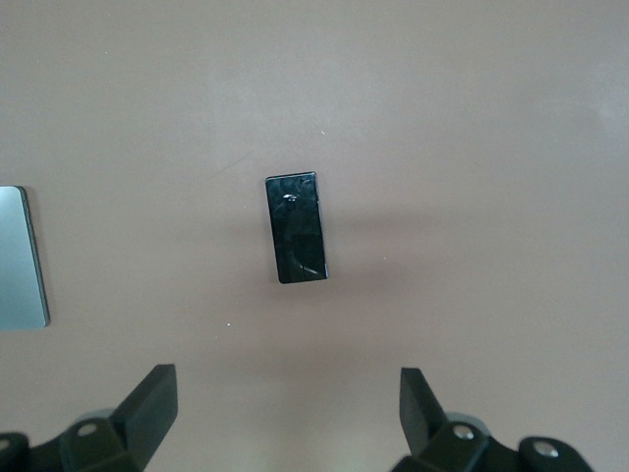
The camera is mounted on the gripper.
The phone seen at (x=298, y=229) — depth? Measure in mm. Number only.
552
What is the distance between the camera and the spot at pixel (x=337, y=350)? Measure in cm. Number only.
59.4
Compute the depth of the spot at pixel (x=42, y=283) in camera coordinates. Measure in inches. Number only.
22.0
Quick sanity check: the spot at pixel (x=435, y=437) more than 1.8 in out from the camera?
yes
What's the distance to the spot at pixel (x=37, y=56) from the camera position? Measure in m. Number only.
0.500
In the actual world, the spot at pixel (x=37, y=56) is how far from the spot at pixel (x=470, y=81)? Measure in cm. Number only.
58.2
